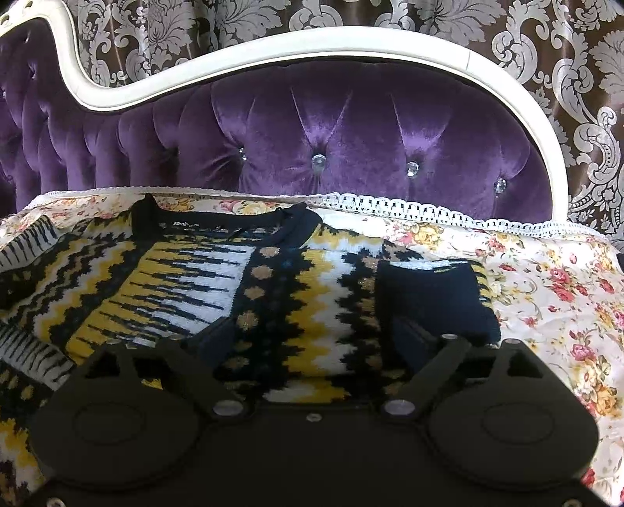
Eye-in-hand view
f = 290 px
> How far away from the viewer does the spot at pixel <228, 18> sit?
10.2 inches from the camera.
> Give a pixel on the sweater, and its distance along the optical axis in inches.
<304, 296>, 6.2 inches
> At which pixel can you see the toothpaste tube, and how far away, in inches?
The camera can't see the toothpaste tube from here.
